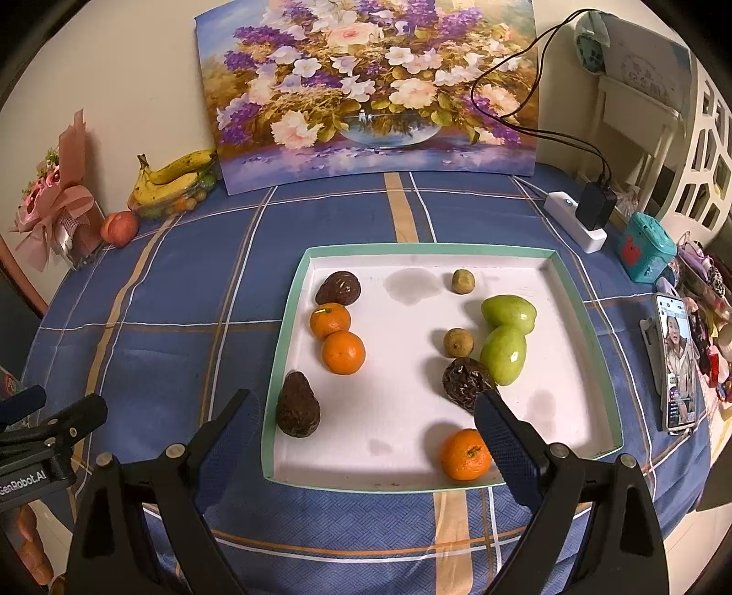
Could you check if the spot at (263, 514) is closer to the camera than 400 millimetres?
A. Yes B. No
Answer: A
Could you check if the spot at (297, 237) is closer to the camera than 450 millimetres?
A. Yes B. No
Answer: A
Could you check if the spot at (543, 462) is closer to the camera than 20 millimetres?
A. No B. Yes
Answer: A
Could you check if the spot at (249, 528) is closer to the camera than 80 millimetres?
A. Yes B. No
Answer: B
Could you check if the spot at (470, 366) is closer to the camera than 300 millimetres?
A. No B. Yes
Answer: B
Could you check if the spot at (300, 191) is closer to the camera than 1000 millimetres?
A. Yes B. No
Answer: A
